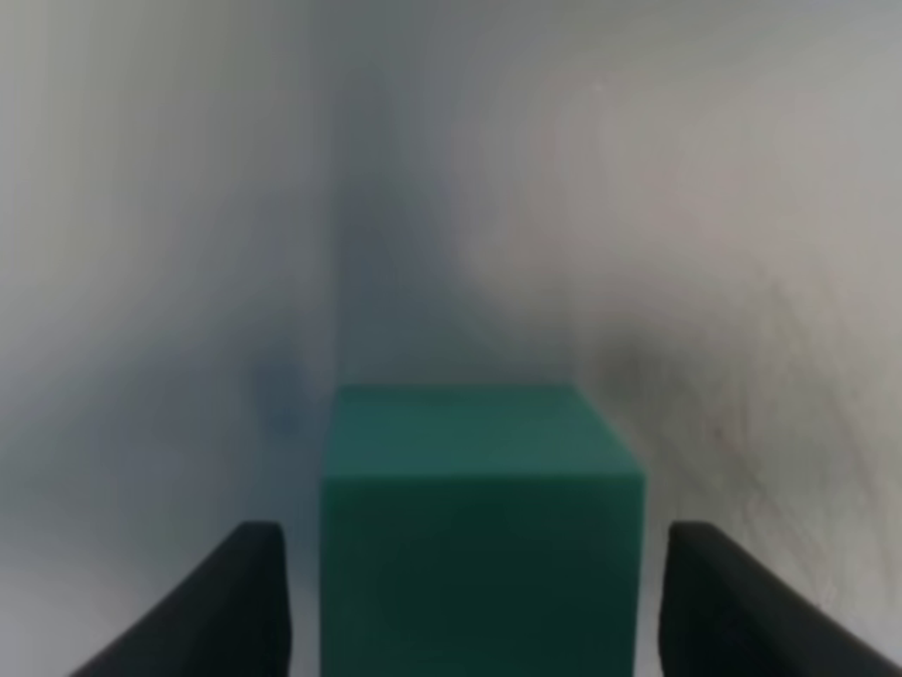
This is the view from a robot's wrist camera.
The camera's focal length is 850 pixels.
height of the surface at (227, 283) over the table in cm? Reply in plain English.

Its height is 0.0 centimeters.

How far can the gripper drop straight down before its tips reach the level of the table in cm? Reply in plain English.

The tips are 2.6 centimeters up.

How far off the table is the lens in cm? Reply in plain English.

The camera is at 14.0 centimeters.

